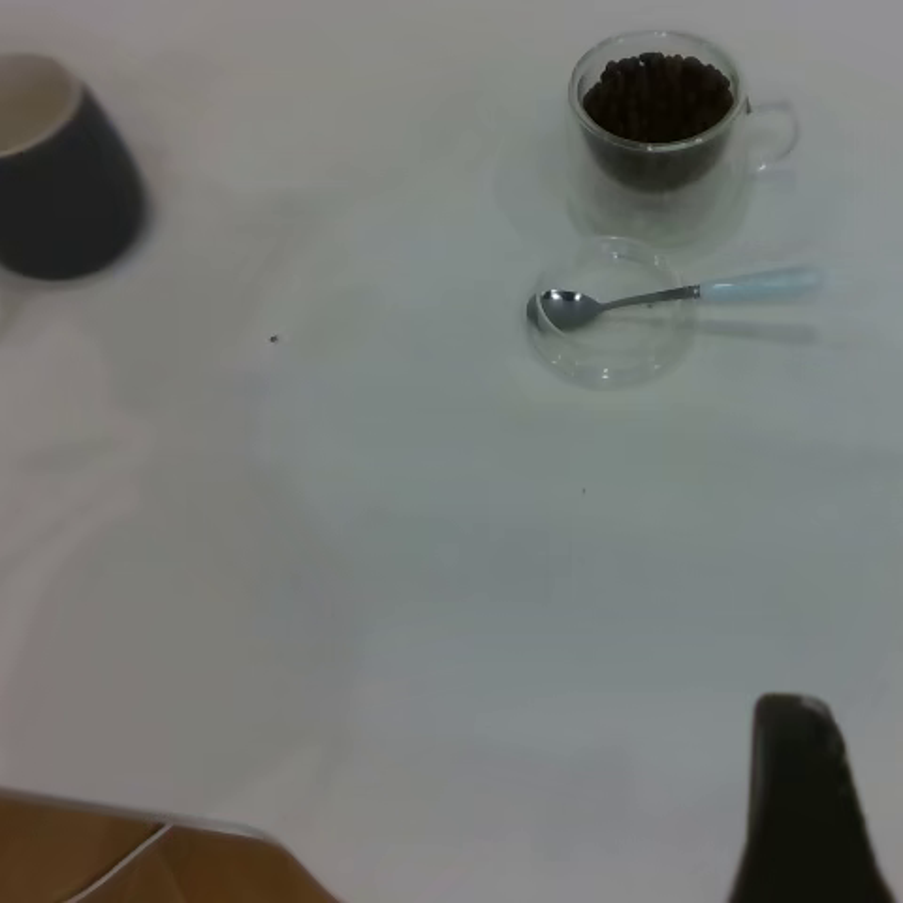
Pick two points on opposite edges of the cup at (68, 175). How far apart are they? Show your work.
True size ≈ 10.6 cm
Edge pixels: (68, 70), (68, 277)
Apparent size = 277 - 70 = 207 px
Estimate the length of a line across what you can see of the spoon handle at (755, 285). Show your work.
True size ≈ 6.3 cm
Edge pixels: (700, 289), (820, 281)
Apparent size = sqrt((820 - 700)^2 + (289 - 281)^2) = 120 px
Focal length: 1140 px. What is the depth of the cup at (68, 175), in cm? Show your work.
Distance from the camera = focal length * true size / apparent size = 1140 * 10.6 / 207 = 58.4 cm
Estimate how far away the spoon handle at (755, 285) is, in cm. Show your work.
Distance from the camera = focal length * true size / apparent size = 1140 * 6.3 / 120 = 59.9 cm
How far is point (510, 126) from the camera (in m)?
0.67
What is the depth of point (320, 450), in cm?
56.0
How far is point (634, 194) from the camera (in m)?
0.59
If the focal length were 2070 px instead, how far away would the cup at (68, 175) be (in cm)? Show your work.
Distance from the camera = focal length * true size / apparent size = 2070 * 10.6 / 207 = 106.0 cm
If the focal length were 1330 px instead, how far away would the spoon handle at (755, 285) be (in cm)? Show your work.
Distance from the camera = focal length * true size / apparent size = 1330 * 6.3 / 120 = 69.8 cm
